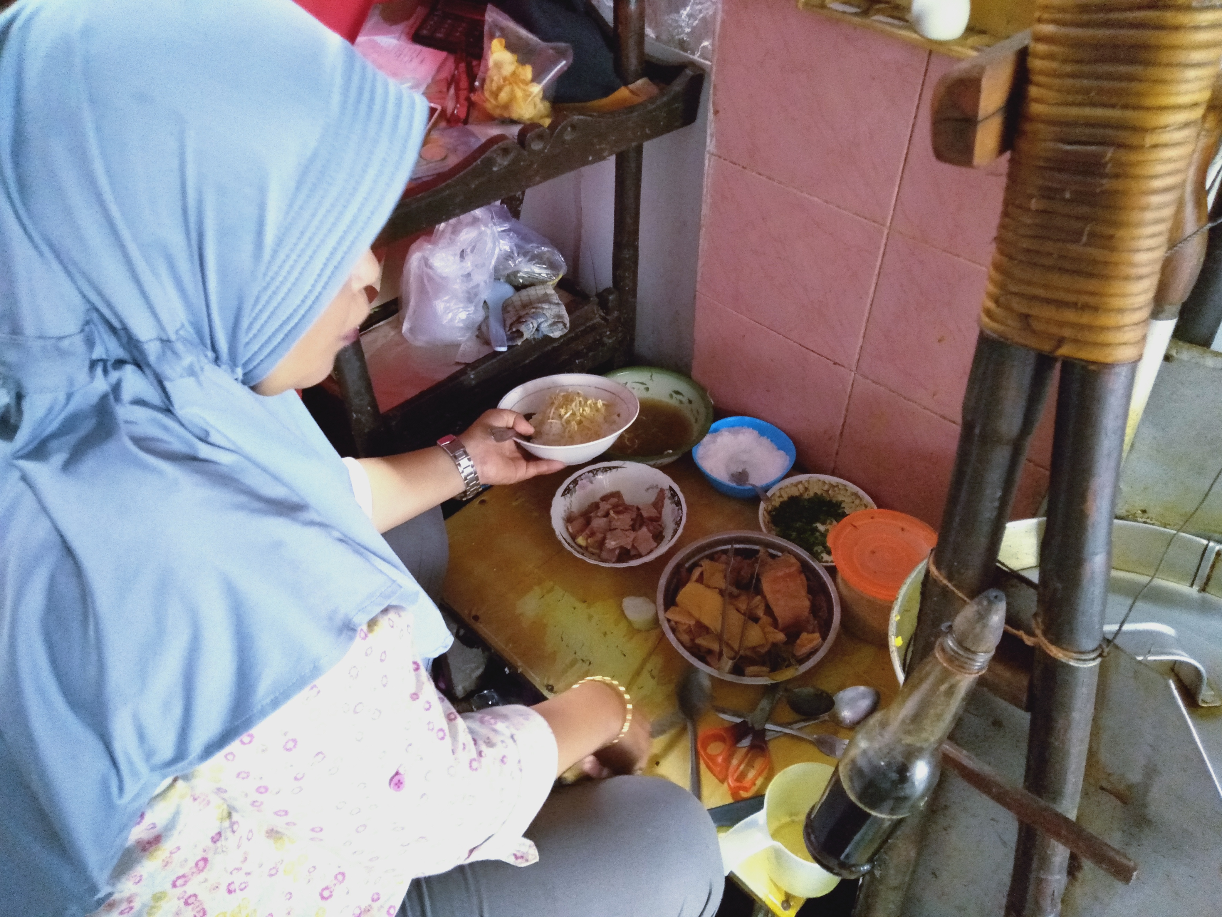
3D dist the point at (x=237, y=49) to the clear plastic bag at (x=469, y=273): 27.2 in
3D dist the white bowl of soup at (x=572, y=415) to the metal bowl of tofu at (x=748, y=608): 13.3 in
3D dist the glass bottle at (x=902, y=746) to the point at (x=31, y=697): 23.6 in
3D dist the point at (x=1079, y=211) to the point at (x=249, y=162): 20.9 in
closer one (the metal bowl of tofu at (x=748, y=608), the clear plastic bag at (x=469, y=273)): the metal bowl of tofu
